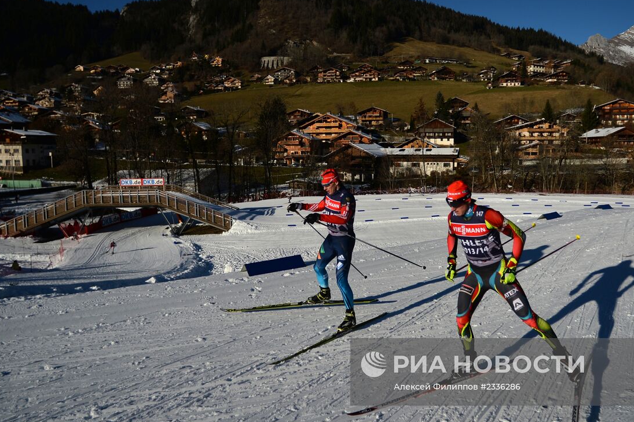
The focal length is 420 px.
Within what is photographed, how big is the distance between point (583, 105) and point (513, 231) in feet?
284

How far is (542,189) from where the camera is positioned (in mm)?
37220

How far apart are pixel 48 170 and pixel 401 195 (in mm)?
56266

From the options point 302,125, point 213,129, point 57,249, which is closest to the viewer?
point 57,249

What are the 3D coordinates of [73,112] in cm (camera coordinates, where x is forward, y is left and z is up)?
(6409, 3526, 1442)

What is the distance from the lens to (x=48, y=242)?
89.0 feet

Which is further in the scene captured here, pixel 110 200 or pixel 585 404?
pixel 110 200

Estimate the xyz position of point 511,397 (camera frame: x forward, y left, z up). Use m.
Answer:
(4.07, -1.92, -1.83)

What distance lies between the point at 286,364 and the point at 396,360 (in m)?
1.31

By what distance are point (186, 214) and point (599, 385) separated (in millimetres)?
23718

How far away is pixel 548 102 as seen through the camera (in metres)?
63.8

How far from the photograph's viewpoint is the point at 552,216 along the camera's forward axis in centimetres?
1578

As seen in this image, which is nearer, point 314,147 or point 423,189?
point 423,189

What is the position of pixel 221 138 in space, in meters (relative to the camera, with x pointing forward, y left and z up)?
(53.97, 11.88, 9.16)

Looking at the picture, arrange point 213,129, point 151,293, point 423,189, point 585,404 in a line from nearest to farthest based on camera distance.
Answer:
point 585,404
point 151,293
point 423,189
point 213,129

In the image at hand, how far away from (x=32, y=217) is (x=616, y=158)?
4824 centimetres

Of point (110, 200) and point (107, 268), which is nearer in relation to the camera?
point (107, 268)

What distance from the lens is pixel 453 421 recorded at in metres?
3.78

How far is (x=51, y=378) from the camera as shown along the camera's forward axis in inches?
200

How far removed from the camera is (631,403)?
12.4 ft

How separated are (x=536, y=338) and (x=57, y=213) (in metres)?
28.7

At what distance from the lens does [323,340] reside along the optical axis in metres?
5.80

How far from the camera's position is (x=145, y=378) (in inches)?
196
